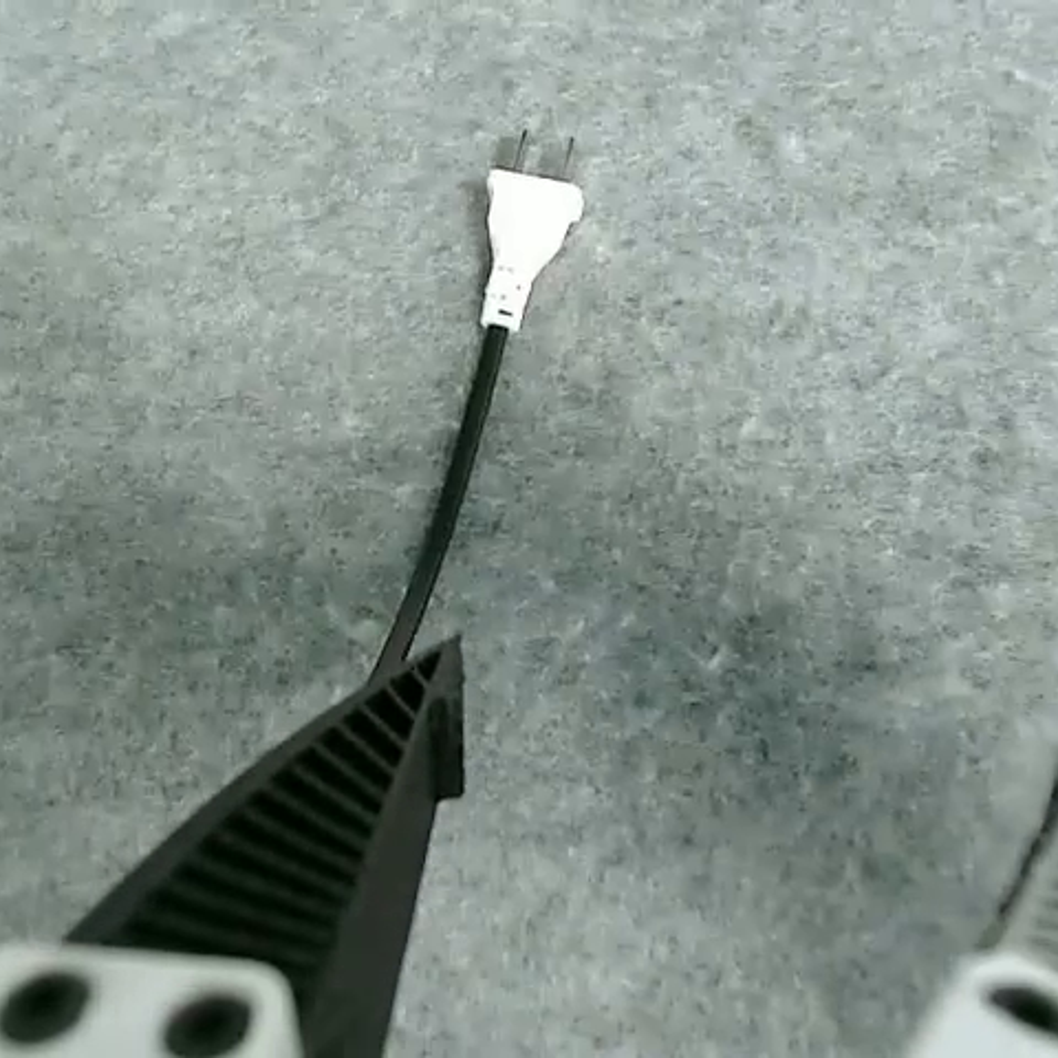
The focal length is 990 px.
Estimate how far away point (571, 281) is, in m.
0.25
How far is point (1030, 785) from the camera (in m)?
0.21
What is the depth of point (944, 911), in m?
0.21
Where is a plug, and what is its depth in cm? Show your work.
Position in the image: (532, 214)
Endpoints: (487, 231), (564, 234)
Size in the image = sqrt((564 - 487)^2 + (234 - 231)^2) = 77 px
Real size ≈ 1.9 cm
Distance from the camera = focal length * real size / size in the image = 990 * 1.9 / 77 = 24.4 cm
